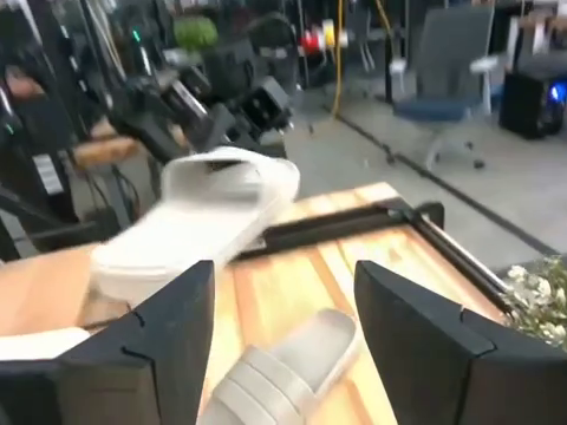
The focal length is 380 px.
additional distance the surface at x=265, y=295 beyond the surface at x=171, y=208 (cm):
28.8
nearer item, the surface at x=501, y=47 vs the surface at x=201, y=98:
surface at x=201, y=98
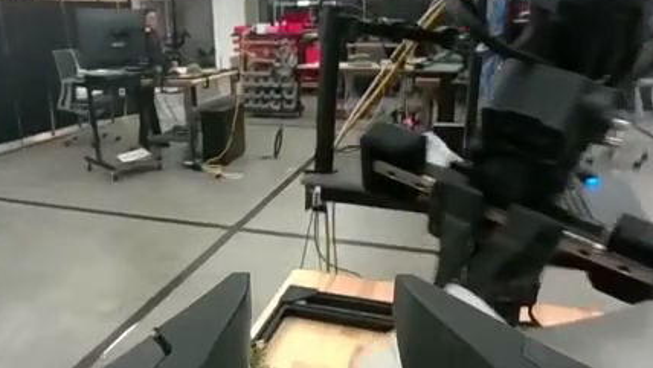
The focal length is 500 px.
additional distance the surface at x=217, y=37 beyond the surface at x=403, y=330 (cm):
541.7
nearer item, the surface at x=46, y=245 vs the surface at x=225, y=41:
surface at x=46, y=245
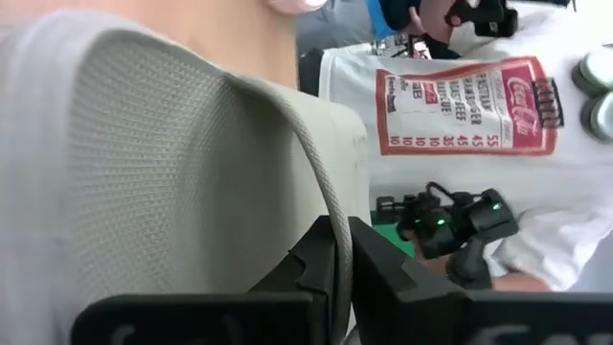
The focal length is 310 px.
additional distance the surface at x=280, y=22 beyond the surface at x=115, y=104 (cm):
13.3
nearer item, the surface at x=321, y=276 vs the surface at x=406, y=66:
surface at x=321, y=276
